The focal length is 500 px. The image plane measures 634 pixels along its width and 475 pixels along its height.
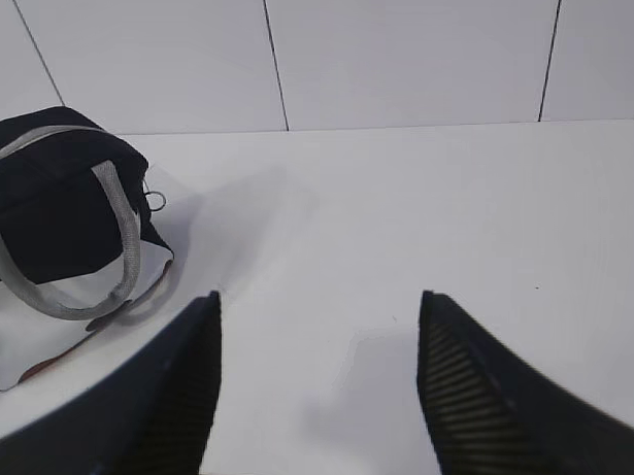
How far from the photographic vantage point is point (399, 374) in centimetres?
47.2

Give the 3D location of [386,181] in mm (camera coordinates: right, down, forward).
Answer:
(97, -78, 705)

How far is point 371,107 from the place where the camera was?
0.807m

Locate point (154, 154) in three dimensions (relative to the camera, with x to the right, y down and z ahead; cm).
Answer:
(-27.0, -13.9, 84.1)

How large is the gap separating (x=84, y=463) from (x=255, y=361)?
1.490 ft

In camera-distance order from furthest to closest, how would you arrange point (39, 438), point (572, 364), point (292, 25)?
point (292, 25) → point (572, 364) → point (39, 438)

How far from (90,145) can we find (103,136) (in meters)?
0.032

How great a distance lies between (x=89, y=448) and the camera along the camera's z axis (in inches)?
2.55

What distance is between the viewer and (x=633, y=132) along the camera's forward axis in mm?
718

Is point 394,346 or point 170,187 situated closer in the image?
point 394,346

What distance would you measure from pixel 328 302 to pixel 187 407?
1.502ft

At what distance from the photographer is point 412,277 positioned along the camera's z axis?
56.1 centimetres

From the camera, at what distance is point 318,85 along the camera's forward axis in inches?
31.35

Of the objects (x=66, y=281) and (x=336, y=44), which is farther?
(x=336, y=44)

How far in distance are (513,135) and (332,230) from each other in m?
0.326

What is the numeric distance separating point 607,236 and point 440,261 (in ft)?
0.617

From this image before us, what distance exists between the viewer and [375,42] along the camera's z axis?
0.735 meters

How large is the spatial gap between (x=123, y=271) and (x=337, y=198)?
0.984ft

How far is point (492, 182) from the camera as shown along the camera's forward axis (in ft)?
2.203

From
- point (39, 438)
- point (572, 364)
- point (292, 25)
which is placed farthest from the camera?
point (292, 25)

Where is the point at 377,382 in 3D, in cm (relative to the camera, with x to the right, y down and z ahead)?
(5.6, 13.3, 46.9)

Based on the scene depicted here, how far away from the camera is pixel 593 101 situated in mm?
747

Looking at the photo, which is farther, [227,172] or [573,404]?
[227,172]
